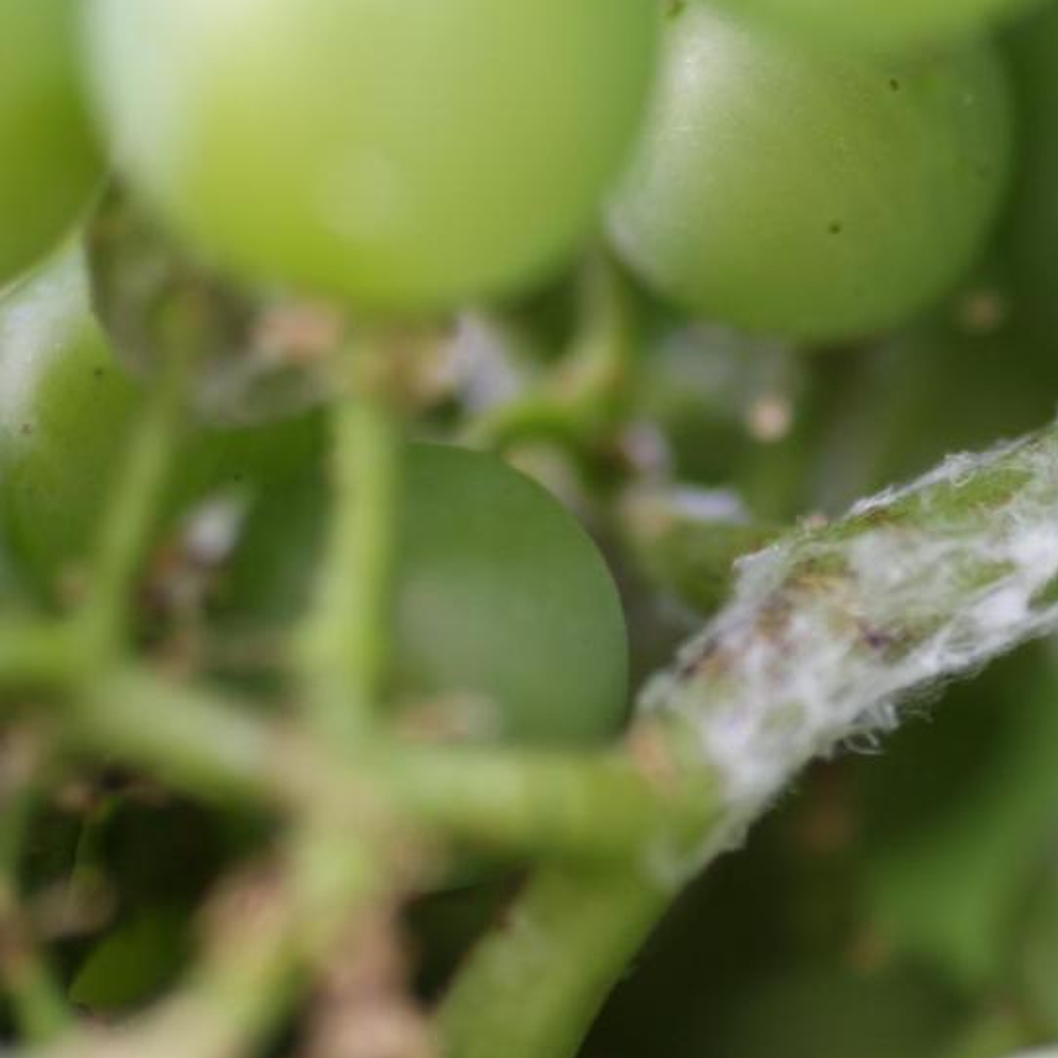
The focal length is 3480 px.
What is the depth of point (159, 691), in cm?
10.5
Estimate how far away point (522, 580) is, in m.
0.121
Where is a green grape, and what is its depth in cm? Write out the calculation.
Pixel: (811, 176)
Opposite edges: (617, 188), (1006, 168)
Span in the image = sqrt((1006 - 617)^2 + (188 - 168)^2) = 390 px
True span ≈ 1.5 cm
Depth = focal length * true span / span in the image = 3480 * 1.5 / 390 = 13.4 cm
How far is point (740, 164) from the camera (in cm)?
13.2
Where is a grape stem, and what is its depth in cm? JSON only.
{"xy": [129, 522], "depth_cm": 10.7}
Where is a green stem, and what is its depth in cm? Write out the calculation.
Pixel: (352, 576)
Opposite edges: (336, 736), (371, 401)
Span in the image = sqrt((371 - 336)^2 + (736 - 401)^2) = 337 px
True span ≈ 1.0 cm
Depth = focal length * true span / span in the image = 3480 * 1.0 / 337 = 10.3 cm
